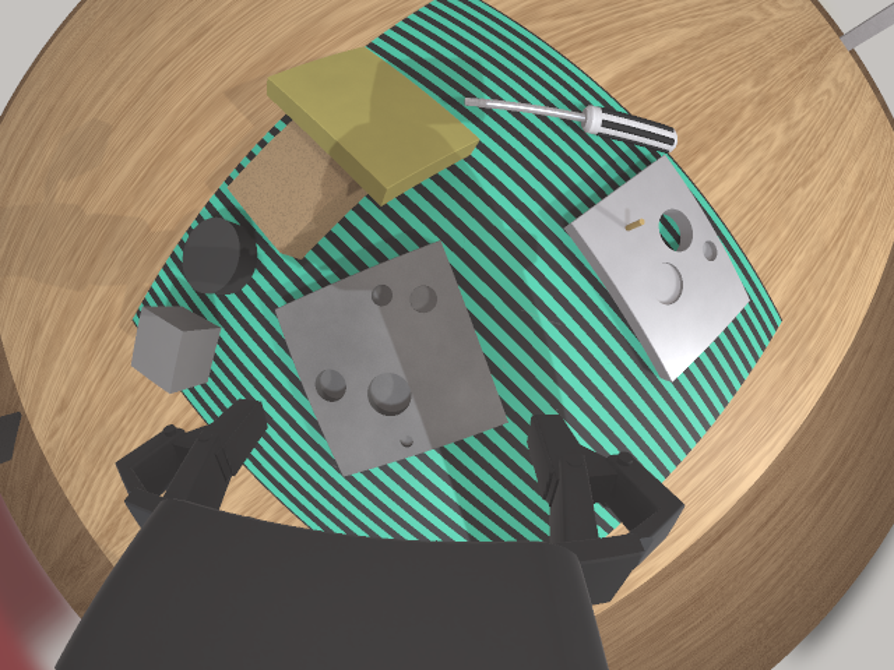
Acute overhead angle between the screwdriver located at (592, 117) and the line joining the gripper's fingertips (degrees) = 2
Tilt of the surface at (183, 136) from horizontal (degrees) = 0
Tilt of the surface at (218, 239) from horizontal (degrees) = 0
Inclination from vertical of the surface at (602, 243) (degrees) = 90
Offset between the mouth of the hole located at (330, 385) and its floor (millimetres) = 10
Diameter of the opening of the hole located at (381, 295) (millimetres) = 13
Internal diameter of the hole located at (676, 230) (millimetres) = 31
